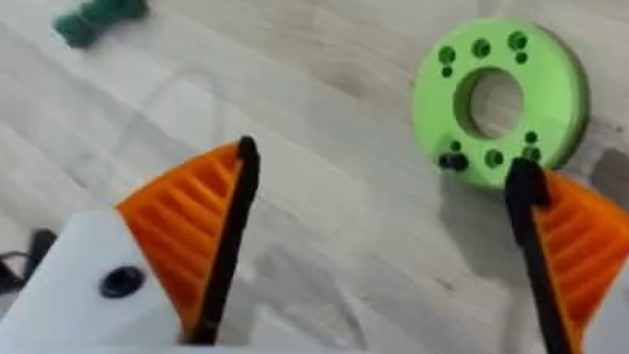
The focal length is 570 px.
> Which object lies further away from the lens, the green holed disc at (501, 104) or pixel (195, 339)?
green holed disc at (501, 104)
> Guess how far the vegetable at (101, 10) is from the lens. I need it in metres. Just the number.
0.468
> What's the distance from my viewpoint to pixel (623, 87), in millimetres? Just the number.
256
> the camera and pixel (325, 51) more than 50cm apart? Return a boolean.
False
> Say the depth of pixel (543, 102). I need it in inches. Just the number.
10.3
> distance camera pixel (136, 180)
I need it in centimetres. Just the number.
48.6
